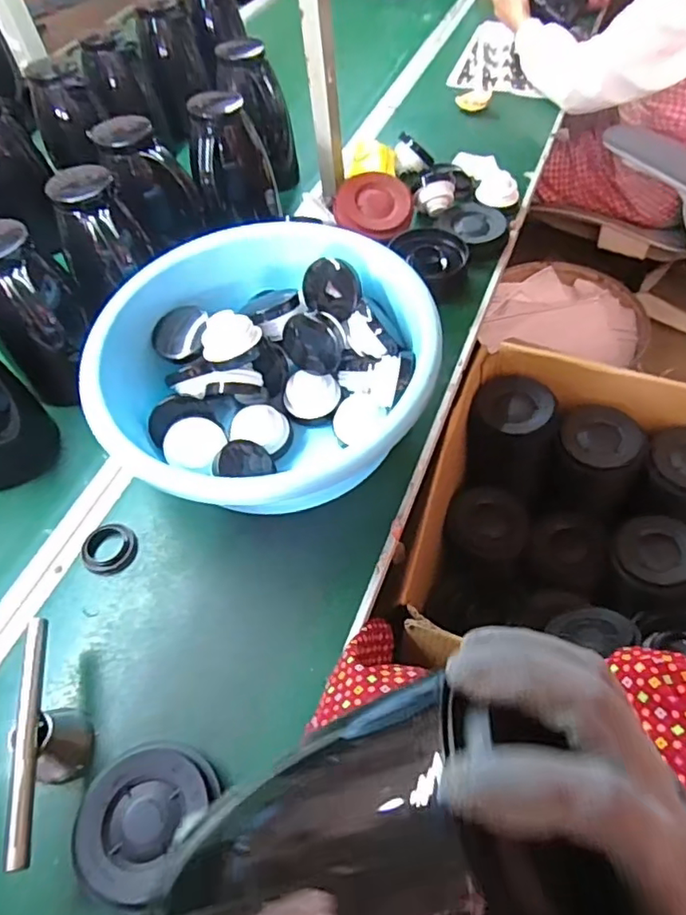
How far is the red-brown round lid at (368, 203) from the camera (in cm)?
88.2
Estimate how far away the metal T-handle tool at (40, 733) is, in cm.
50.3
